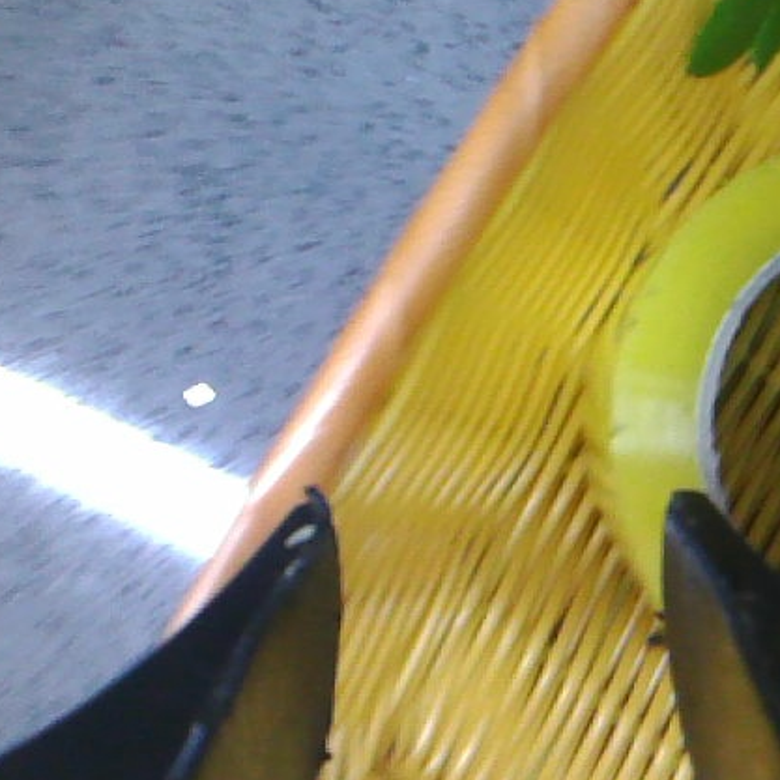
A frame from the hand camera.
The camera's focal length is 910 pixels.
(1) Does the robot need to move its hand up or down, as its camera sees things, to point at the yellow basket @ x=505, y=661?
Solution: down
(2) What is the projected distance from the fingertips to the yellow basket along the approach direction? Roughly is fine. Don't use digits.
Solution: six centimetres
